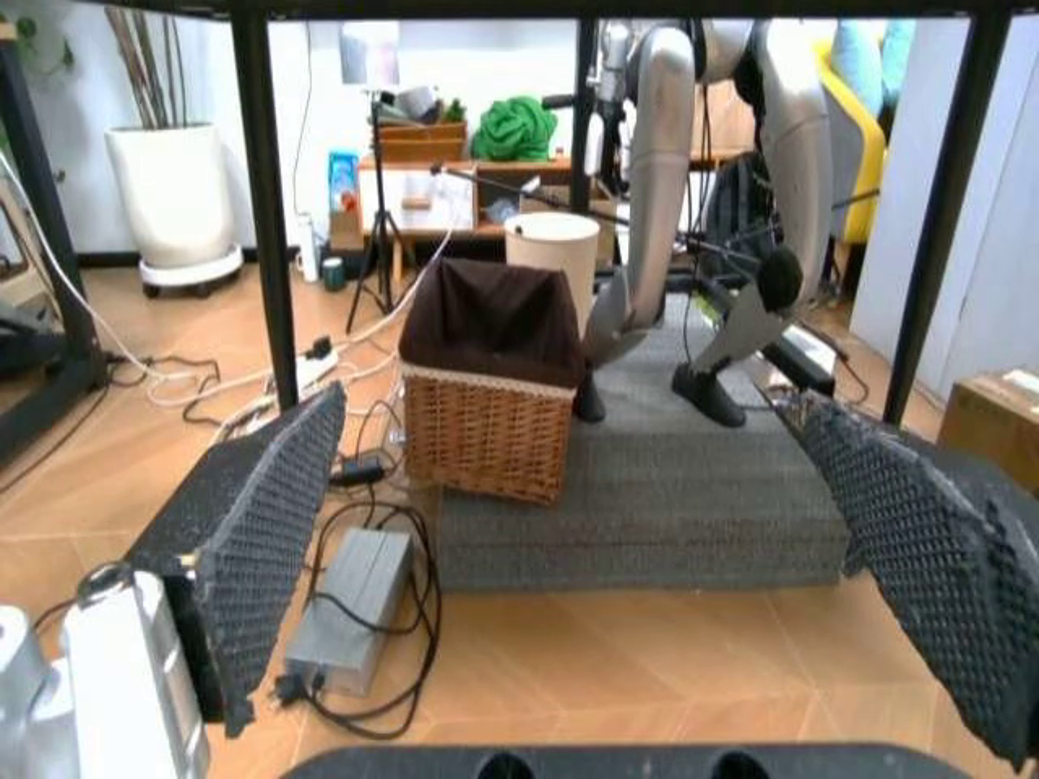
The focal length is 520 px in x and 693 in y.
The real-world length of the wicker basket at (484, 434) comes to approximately 0.29 meters.
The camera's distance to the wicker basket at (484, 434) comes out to 0.93 meters.
